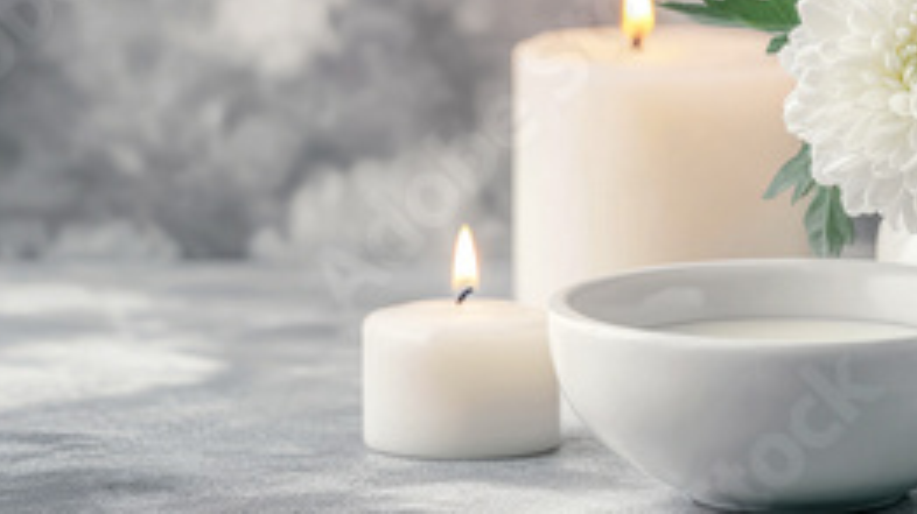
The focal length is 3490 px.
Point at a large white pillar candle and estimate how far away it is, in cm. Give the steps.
Position in the image: (645, 152)
Edges: (512, 190), (778, 117)
Apparent span = √((778 - 512)² + (190 - 117)²) = 276 px
Physical span ≈ 7.5 cm
Distance = focal length × physical span / apparent span = 3490 × 7.5 / 276 = 94.8 cm
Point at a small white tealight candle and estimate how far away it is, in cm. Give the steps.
Position in the image: (460, 375)
Edges: (362, 365), (558, 386)
Apparent span = √((558 - 362)² + (386 - 365)²) = 197 px
Physical span ≈ 5.0 cm
Distance = focal length × physical span / apparent span = 3490 × 5.0 / 197 = 88.6 cm
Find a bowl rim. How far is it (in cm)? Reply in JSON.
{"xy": [775, 347], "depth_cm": 78.0}
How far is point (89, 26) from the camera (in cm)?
116.2
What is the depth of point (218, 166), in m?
1.16
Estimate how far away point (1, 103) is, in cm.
116.1
